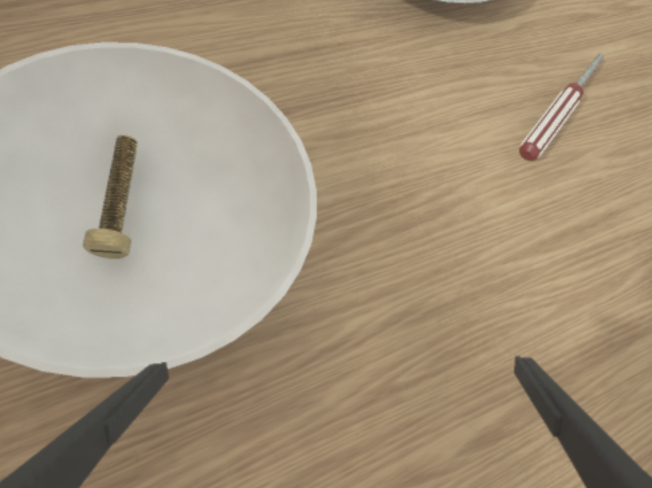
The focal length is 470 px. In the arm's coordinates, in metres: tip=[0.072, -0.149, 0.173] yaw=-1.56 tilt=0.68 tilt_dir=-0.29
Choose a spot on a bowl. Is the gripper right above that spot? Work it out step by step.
Bowl: at (181, 220)
Spot straight below the gripper: (308, 400)
Error right in the picture ≈ -0.068 m
Error up in the picture ≈ 0.089 m
Picture right, in the arm's axes = (cos(yaw), sin(yaw)) = (cos(-1.56), sin(-1.56)) = (0.011, -1.000)
Picture up, in the arm's axes = (-sin(yaw), cos(yaw)) = (1.000, 0.011)
Move = error right × picture right + error up × picture up = -0.068 × (0.011, -1.000) + 0.089 × (1.000, 0.011) = (0.088, 0.069) m
New position = tip + move = (0.072, -0.149) + (0.088, 0.069) = (0.160, -0.080) m
Distance to move = √(0.088² + 0.069²) = 0.112 m
Lined up (within 0.02 m)? 0.112 ≥ 0.02, so no
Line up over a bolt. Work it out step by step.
Bolt: at (114, 204)
Spot straight below the gripper: (308, 400)
Error right in the picture ≈ -0.095 m
Error up in the picture ≈ 0.086 m
Picture right, in the arm's axes = (cos(yaw), sin(yaw)) = (cos(-1.56), sin(-1.56)) = (0.011, -1.000)
Picture up, in the arm's axes = (-sin(yaw), cos(yaw)) = (1.000, 0.011)
Move = error right × picture right + error up × picture up = -0.095 × (0.011, -1.000) + 0.086 × (1.000, 0.011) = (0.085, 0.096) m
New position = tip + move = (0.072, -0.149) + (0.085, 0.096) = (0.157, -0.053) m
Distance to move = √(0.085² + 0.096²) = 0.128 m
Lined up to begin with (within 0.02 m)? 0.128 ≥ 0.02, so no
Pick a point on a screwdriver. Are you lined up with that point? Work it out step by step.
Screwdriver: at (556, 115)
Spot straight below the gripper: (308, 400)
Error right in the picture ≈ 0.157 m
Error up in the picture ≈ 0.186 m
Picture right, in the arm's axes = (cos(yaw), sin(yaw)) = (cos(-1.56), sin(-1.56)) = (0.011, -1.000)
Picture up, in the arm's axes = (-sin(yaw), cos(yaw)) = (1.000, 0.011)
Move = error right × picture right + error up × picture up = 0.157 × (0.011, -1.000) + 0.186 × (1.000, 0.011) = (0.188, -0.155) m
New position = tip + move = (0.072, -0.149) + (0.188, -0.155) = (0.260, -0.304) m
Distance to move = √(0.188² + (-0.155)²) = 0.244 m
Lined up (within 0.02 m)? 0.244 ≥ 0.02, so no
